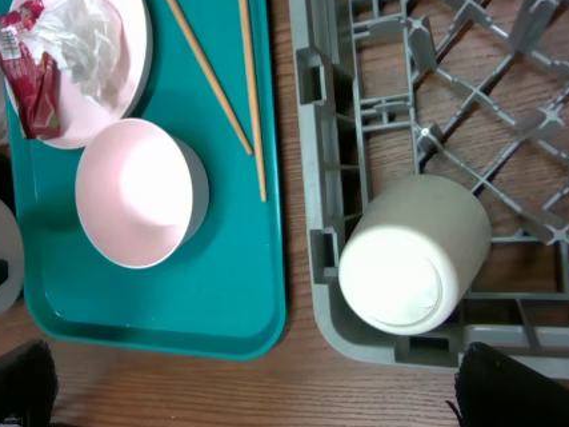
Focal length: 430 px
**If the gripper stays where it is, which is farther from its fingertips, the bowl at (141, 180) or the white cup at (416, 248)?**
The bowl.

**Select the object farther from the gripper's fingertips: the teal tray at (197, 306) or the plate at (85, 116).**
The plate.

**fingertips to the right of the red wrapper?**
Yes.

**In the camera image, is the white cup up or down from the red wrapper?**
Down.

**If the robot picked up the white cup and set it down at the red wrapper, would the object move farther from the camera or closer to the camera?**
Farther.

